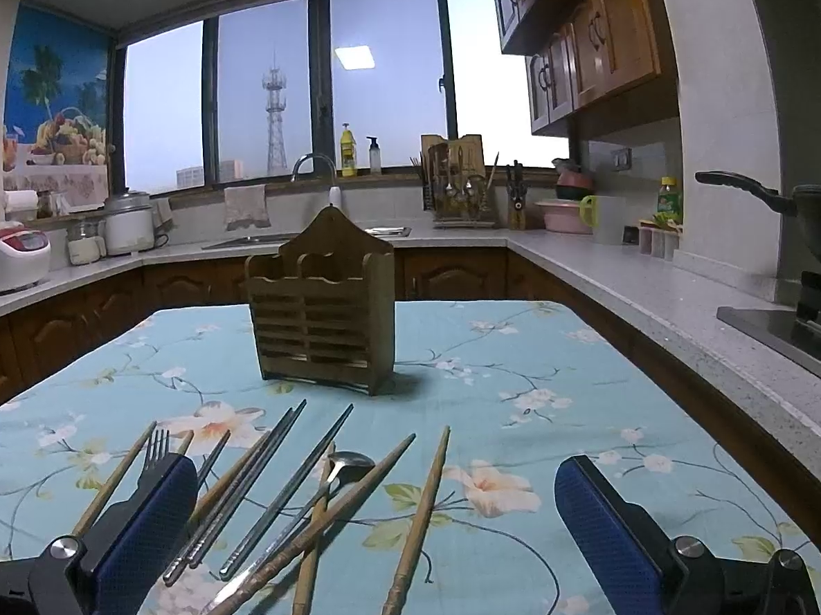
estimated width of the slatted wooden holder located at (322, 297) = 157 millimeters
